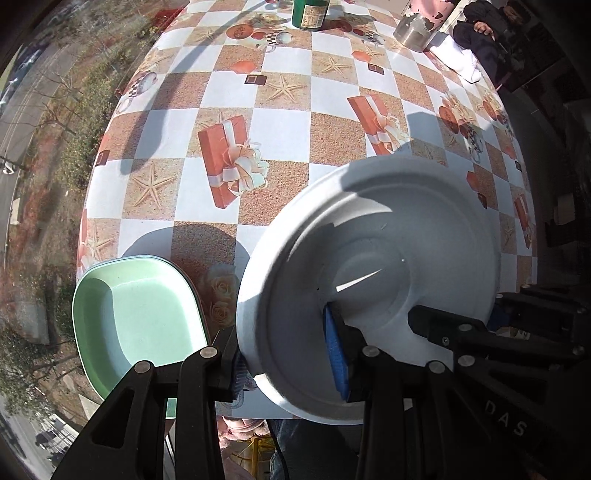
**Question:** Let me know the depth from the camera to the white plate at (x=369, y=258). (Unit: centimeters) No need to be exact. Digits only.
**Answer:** 13

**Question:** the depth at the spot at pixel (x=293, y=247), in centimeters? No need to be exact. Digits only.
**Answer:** 10

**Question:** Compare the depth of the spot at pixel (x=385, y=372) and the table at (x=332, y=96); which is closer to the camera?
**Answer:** spot at pixel (x=385, y=372)

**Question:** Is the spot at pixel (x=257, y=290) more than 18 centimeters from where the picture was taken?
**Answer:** No.

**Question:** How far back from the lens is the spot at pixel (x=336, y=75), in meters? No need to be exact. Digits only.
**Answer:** 0.24

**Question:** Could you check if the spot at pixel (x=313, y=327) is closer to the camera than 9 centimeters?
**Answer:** No.

